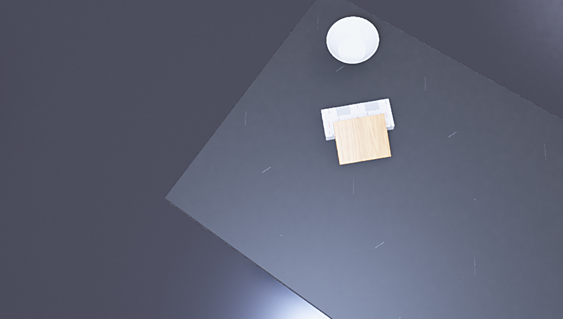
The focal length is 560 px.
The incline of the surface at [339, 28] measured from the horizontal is 64°.
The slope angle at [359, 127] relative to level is 20°.
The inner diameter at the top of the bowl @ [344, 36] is 89mm.
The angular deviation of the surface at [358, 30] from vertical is 28°.
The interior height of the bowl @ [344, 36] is 39mm.
